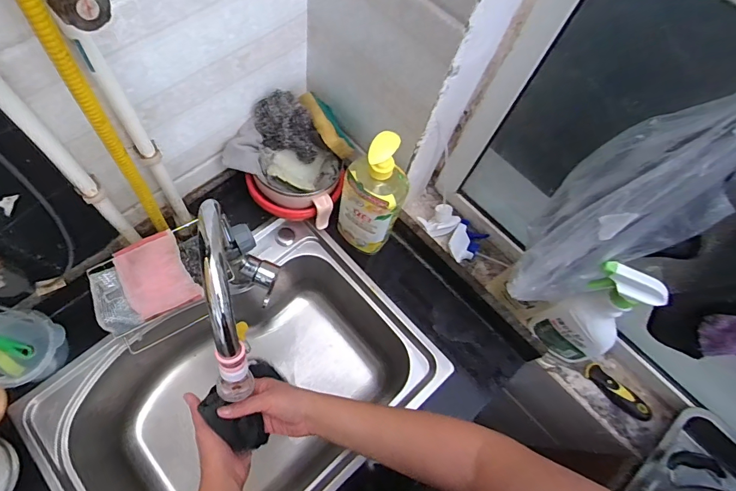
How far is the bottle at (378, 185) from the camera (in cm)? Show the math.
Opposite edges: (399, 136), (349, 244)
True span across the view ~ 18.8 cm
Apparent span = sqrt((399 - 349)**2 + (244 - 136)**2) = 119 px
Focal length ~ 410 px
Distance = focal length * true span / apparent span = 410 * 18.8 / 119 = 64.8 cm
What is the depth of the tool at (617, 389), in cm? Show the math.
Opposite edges: (585, 367), (651, 419)
True span across the view ~ 13.8 cm
Apparent span = sqrt((651 - 585)**2 + (419 - 367)**2) = 84 px
Distance = focal length * true span / apparent span = 410 * 13.8 / 84 = 67.4 cm
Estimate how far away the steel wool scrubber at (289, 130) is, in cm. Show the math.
Opposite edges: (274, 90), (307, 163)
True span across the view ~ 13.6 cm
Apparent span = sqrt((307 - 274)**2 + (163 - 90)**2) = 80 px
Distance = focal length * true span / apparent span = 410 * 13.6 / 80 = 69.7 cm
